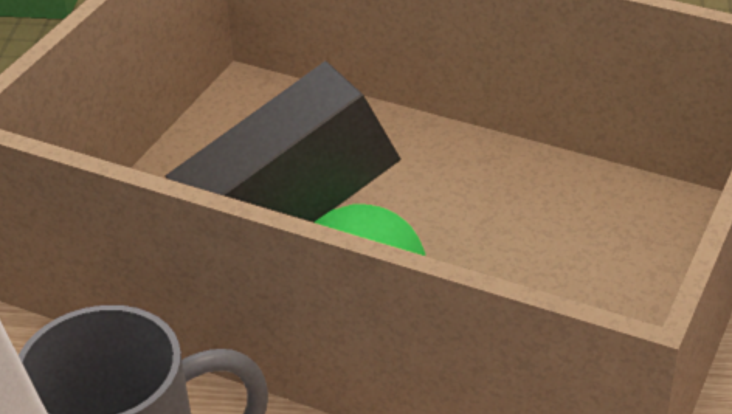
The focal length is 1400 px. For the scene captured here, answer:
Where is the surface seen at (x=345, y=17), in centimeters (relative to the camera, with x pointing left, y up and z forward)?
(1.3, 11.9, 88.5)

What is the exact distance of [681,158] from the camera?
833mm

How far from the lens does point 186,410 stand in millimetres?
630

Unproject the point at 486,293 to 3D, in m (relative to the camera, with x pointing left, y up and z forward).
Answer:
(-0.053, -0.038, 0.610)

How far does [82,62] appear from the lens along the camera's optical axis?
2.598ft

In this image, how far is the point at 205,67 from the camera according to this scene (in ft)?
3.018

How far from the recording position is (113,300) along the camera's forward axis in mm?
739

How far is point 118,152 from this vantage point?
851 millimetres

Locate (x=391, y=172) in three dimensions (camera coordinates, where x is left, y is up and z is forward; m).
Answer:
(-0.016, 0.021, 0.857)

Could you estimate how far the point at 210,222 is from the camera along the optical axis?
664 mm

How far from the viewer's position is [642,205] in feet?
2.712

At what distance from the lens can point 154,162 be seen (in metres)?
0.873
